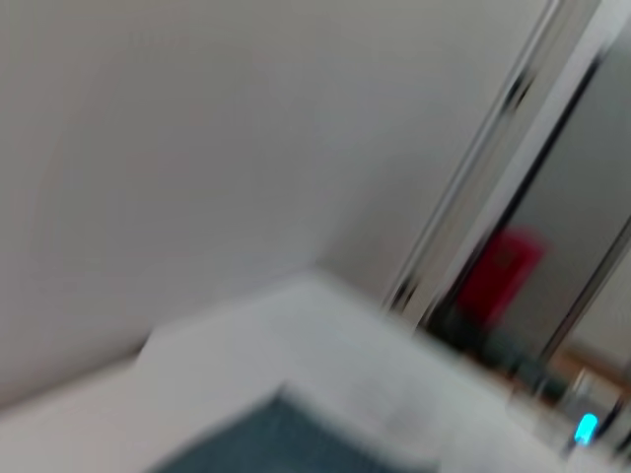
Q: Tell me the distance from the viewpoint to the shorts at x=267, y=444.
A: About 0.536 m.
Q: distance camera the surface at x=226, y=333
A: About 0.652 m.
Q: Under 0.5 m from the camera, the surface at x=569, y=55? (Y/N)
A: N.
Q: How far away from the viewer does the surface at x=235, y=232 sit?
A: About 0.634 m.
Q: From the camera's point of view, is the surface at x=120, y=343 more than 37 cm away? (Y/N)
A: Y.
